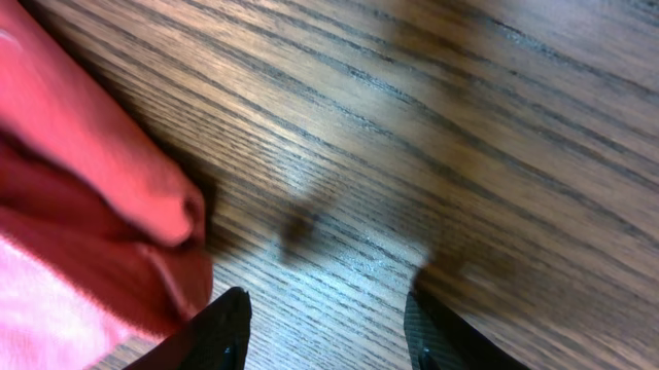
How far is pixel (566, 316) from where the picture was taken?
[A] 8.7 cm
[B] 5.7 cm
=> A
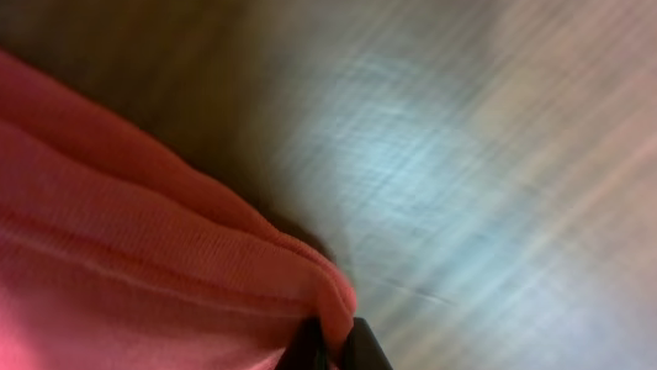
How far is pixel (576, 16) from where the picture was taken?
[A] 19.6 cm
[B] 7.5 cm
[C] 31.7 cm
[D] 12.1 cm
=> B
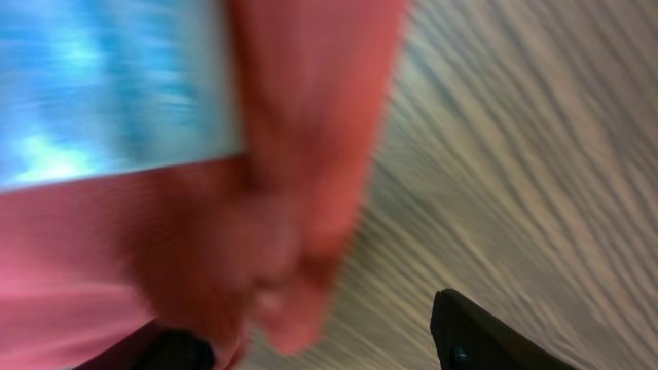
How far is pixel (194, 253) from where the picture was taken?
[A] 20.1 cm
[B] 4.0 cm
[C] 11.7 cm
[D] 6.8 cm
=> C
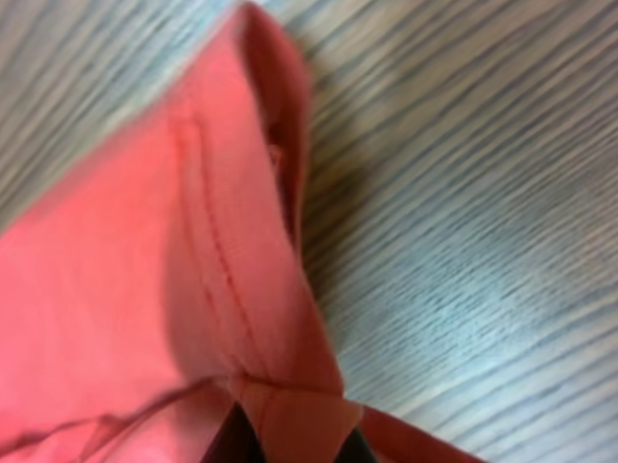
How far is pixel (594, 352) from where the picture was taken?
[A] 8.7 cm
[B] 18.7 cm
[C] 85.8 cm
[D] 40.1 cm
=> B
